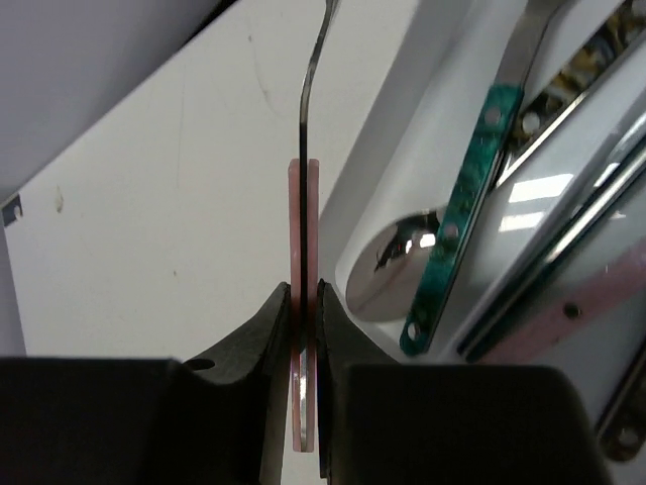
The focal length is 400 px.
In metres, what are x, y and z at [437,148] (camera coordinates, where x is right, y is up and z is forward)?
(0.053, 0.047, 0.184)

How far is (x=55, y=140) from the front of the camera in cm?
44.8

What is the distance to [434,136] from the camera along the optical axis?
185mm

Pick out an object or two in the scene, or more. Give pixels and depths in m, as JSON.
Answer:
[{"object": "teal-handled spoon", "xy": [459, 217], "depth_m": 0.163}, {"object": "pink-handled utensil", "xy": [306, 202], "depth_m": 0.120}, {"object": "white tray", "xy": [404, 131], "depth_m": 0.190}]

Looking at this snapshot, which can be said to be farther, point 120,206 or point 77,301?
point 77,301

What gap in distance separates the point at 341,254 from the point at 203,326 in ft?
0.517

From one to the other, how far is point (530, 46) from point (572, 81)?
22 millimetres

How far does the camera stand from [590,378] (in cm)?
15.1

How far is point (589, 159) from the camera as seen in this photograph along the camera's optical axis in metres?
0.141

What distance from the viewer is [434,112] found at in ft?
0.601

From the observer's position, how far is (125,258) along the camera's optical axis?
393 millimetres

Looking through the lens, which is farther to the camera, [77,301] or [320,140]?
[77,301]

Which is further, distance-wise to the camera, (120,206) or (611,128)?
(120,206)

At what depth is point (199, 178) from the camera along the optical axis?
30.3cm

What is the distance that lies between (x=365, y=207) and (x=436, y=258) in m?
0.054

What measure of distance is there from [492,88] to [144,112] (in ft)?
0.978

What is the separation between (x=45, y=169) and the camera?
0.510 m

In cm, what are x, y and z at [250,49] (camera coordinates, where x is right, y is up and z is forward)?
(-4.7, 12.9, 25.5)
